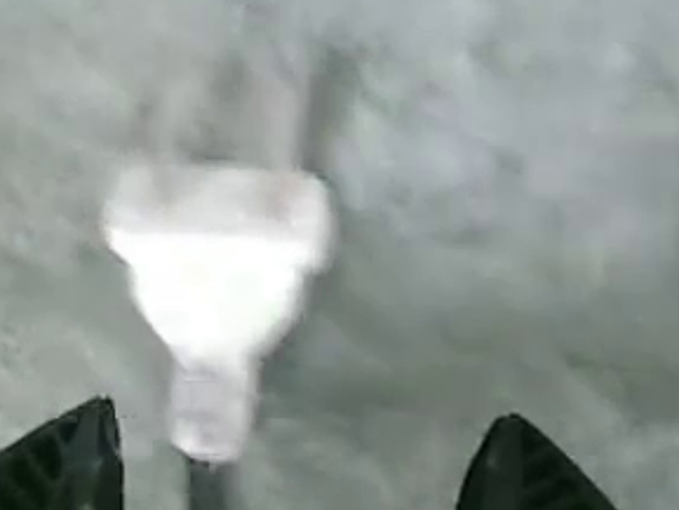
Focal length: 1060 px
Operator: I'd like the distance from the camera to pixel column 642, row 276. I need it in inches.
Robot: 5.3
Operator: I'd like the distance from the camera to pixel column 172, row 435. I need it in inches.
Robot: 5.7
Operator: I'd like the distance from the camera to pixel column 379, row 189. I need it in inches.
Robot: 5.0
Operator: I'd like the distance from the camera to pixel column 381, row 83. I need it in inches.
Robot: 4.8
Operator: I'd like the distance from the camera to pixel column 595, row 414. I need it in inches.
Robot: 5.7
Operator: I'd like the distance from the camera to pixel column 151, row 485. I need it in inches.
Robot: 5.8
